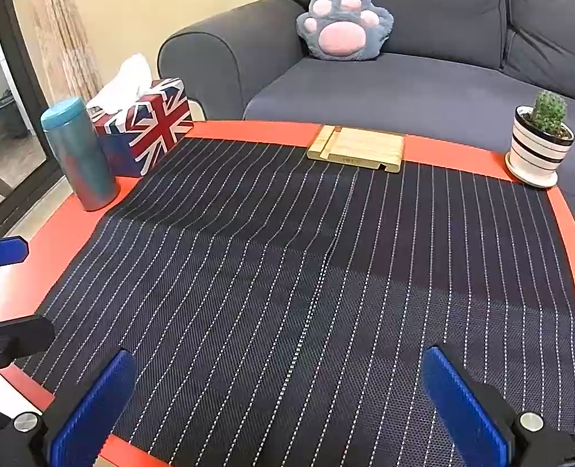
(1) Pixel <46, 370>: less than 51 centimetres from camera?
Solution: yes
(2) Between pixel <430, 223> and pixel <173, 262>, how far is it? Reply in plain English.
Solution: About 28.5 centimetres.
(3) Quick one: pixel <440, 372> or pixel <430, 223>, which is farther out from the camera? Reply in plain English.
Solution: I think pixel <430, 223>.
